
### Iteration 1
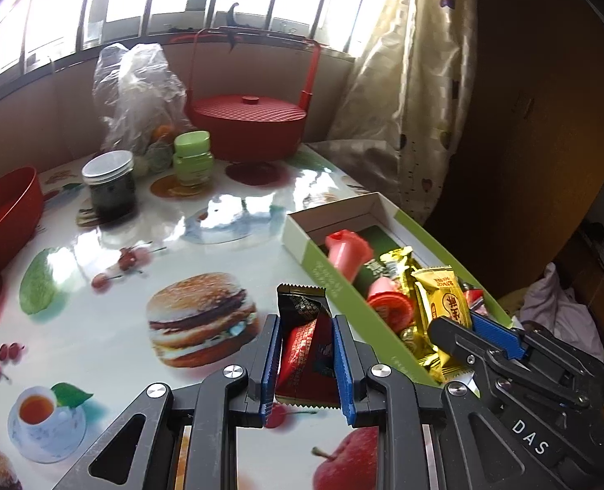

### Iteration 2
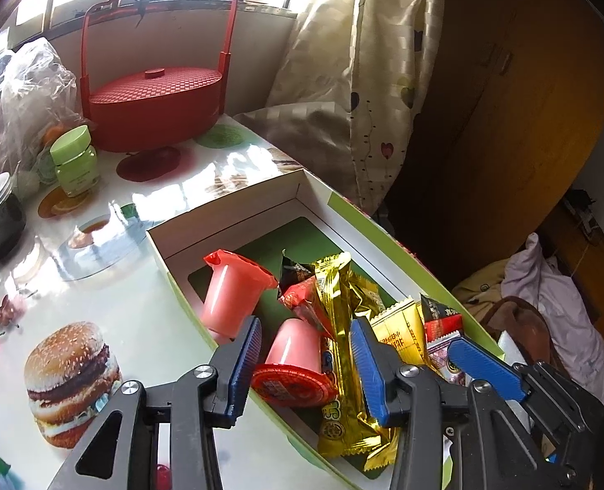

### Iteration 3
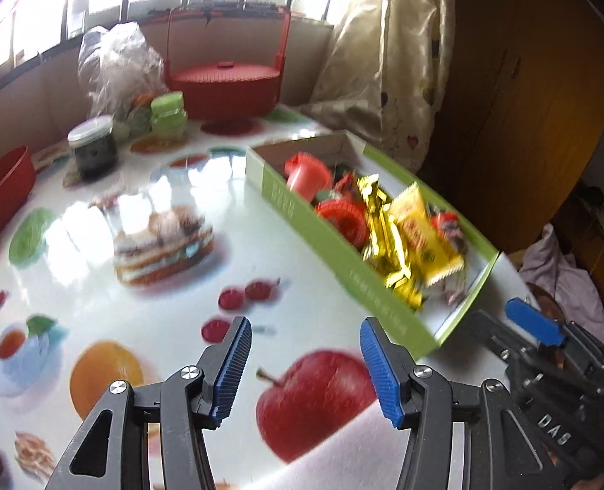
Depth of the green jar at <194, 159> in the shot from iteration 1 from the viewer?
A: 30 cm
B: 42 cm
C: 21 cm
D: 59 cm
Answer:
A
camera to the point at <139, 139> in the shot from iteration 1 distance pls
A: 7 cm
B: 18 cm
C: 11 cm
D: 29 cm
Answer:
D
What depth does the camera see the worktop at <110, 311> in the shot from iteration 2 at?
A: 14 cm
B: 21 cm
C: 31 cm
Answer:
A
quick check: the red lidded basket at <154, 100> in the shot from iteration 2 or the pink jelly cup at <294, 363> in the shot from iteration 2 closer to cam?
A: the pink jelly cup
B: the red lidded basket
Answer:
A
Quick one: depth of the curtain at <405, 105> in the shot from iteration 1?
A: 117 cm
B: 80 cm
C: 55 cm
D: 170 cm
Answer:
C
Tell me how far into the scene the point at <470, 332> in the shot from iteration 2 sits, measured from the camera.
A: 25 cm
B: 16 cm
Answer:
B
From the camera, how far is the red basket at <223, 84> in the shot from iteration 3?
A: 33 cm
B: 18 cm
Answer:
A
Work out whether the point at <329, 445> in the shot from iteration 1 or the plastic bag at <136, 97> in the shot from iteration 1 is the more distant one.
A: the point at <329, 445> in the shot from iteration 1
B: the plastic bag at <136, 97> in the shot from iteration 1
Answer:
B
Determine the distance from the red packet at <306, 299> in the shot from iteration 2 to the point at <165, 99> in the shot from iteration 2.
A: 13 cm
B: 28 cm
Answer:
B
